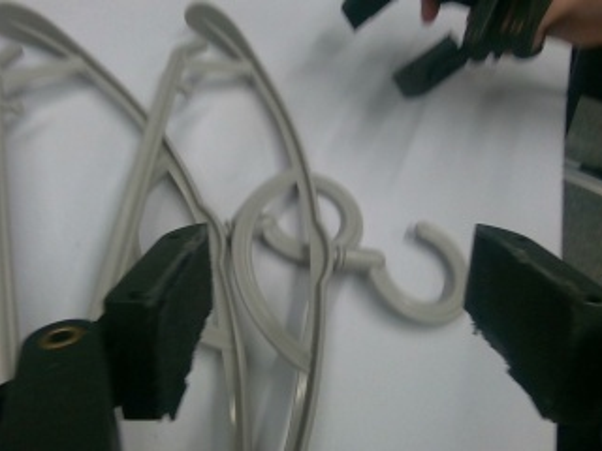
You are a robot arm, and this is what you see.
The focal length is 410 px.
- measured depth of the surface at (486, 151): 0.301 m
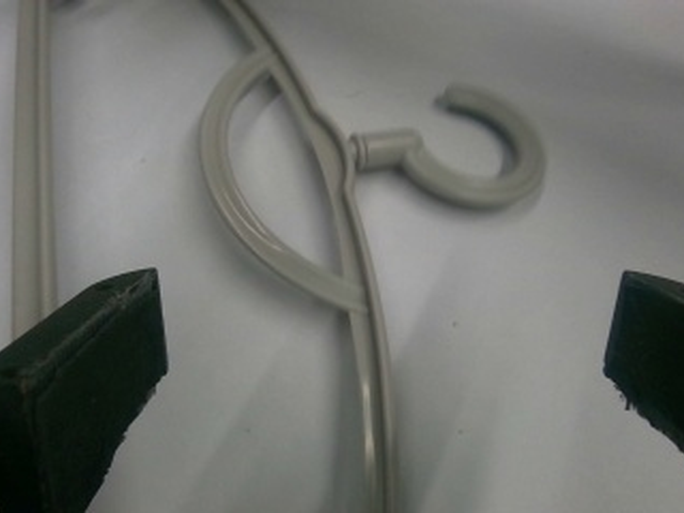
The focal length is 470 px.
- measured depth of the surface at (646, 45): 0.255 m
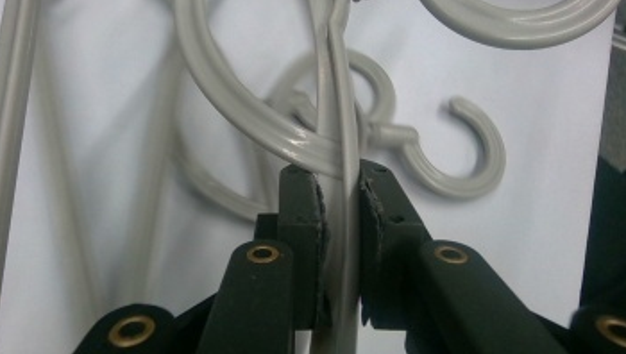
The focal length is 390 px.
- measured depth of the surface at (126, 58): 0.230 m
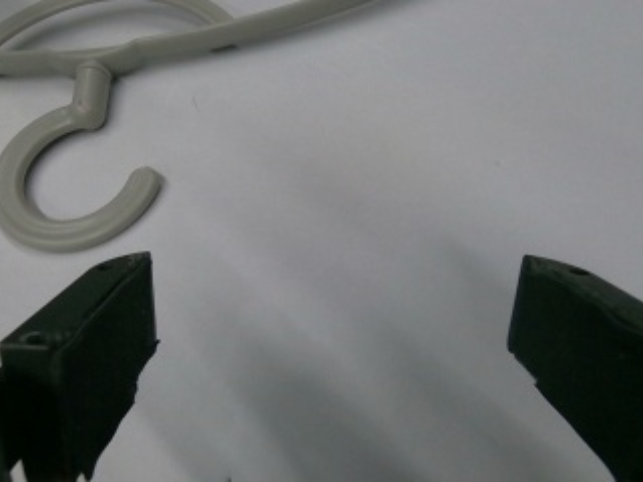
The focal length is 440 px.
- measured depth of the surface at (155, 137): 0.169 m
